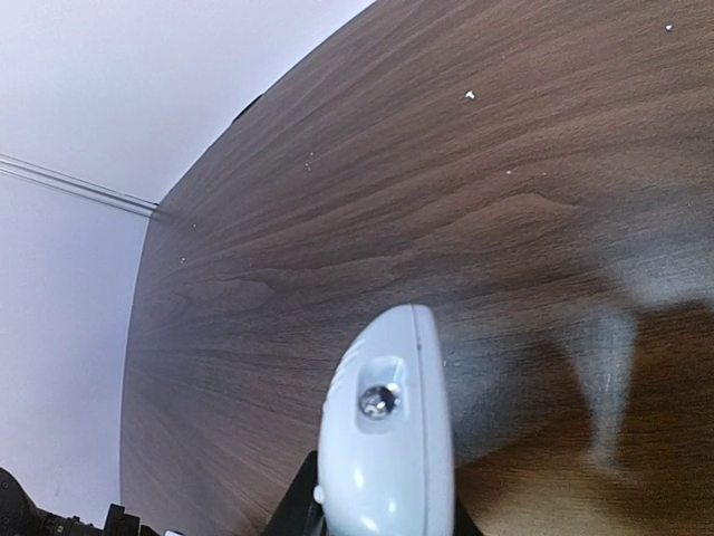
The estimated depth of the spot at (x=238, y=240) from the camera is 335 millimeters.
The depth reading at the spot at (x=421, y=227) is 181 millimeters.
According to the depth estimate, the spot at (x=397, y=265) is 186 millimeters from the camera.
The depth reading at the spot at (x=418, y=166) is 191 millimeters.
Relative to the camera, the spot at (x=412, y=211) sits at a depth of 187 millimeters.
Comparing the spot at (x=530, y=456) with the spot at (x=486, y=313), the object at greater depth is the spot at (x=486, y=313).
